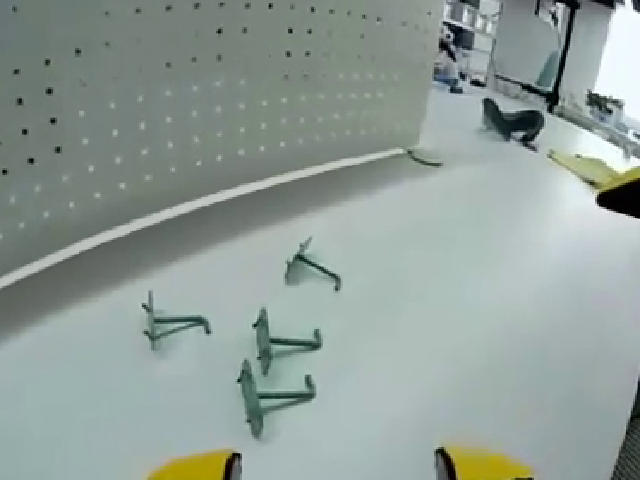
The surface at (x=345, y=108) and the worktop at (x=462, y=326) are 30.2 centimetres apart.
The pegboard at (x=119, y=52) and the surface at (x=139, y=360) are 23.8 centimetres apart.
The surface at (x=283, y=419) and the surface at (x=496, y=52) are 534.8 centimetres apart.
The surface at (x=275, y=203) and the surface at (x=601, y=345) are 35.2 centimetres apart.
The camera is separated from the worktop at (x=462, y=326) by 25.3 centimetres.
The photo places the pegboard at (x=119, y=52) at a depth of 23.4 centimetres.
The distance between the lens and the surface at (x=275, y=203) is 38.3 centimetres.
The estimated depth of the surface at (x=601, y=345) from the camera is 23.9 centimetres.
